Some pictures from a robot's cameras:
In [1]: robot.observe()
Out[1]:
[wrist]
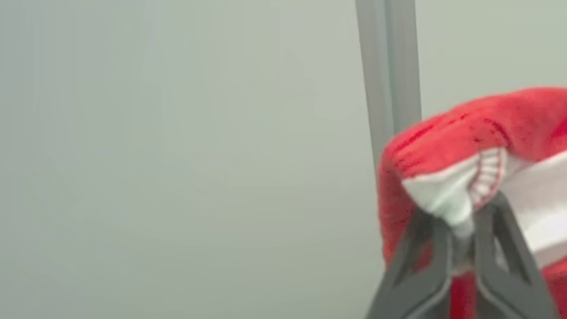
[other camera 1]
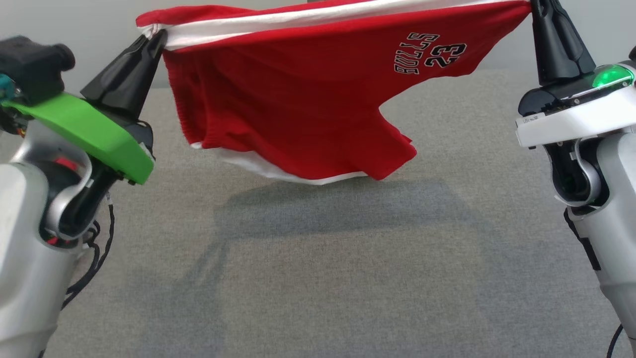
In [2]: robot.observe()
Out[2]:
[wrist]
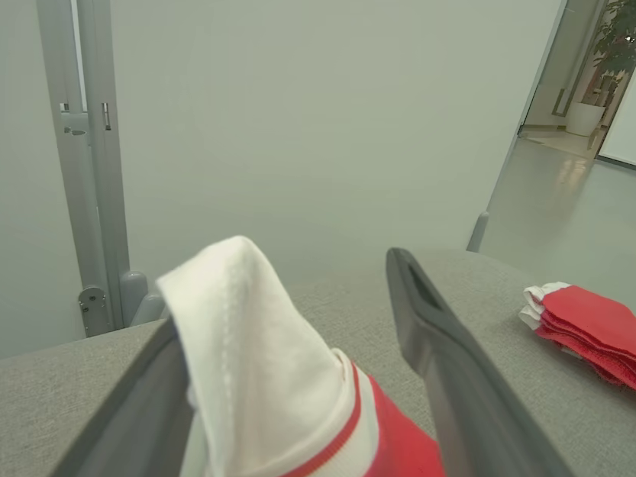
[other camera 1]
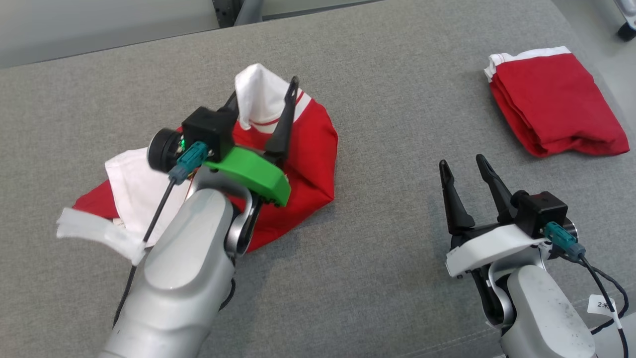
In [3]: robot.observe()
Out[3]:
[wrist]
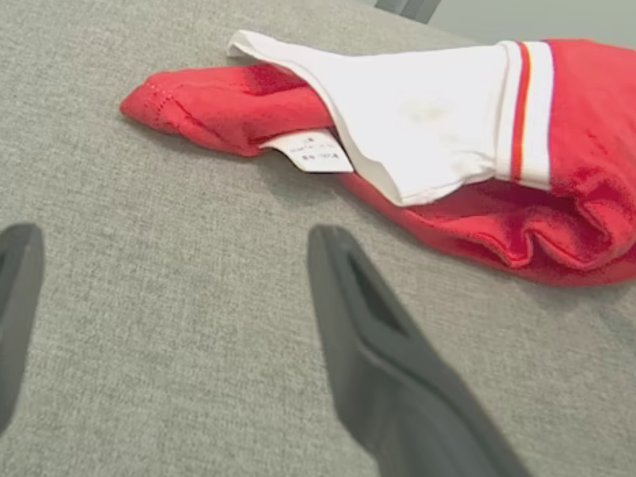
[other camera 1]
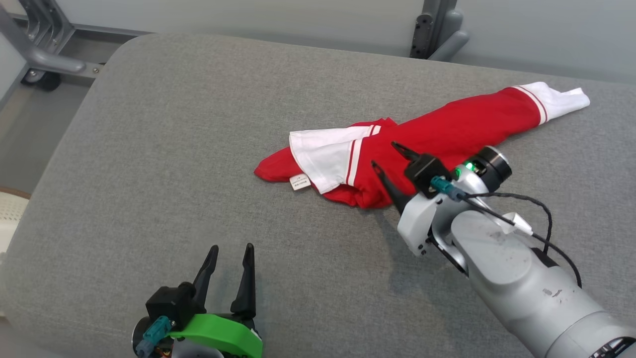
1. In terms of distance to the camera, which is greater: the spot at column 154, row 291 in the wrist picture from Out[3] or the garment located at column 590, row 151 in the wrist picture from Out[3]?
garment located at column 590, row 151 in the wrist picture from Out[3]
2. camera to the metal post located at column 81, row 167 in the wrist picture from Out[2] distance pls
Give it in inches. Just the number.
18.7
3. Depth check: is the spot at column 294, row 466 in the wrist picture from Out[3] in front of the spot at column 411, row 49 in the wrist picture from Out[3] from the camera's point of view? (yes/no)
Yes
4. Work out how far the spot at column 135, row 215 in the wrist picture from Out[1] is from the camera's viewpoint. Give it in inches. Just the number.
20.1
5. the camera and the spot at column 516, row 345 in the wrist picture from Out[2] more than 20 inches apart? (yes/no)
No
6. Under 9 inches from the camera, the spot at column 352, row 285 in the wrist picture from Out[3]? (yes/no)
Yes
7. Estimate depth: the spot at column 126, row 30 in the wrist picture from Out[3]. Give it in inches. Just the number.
11.3
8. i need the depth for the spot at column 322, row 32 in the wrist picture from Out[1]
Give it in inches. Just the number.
19.4
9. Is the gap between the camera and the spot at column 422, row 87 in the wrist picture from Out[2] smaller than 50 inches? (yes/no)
Yes
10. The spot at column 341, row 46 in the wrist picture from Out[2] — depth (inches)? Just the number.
24.6
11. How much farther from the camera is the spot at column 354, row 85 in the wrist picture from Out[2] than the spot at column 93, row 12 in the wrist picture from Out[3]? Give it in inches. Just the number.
15.3
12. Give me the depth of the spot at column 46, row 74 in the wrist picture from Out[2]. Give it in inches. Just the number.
16.2
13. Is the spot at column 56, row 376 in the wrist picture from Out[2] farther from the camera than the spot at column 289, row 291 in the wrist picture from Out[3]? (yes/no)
Yes
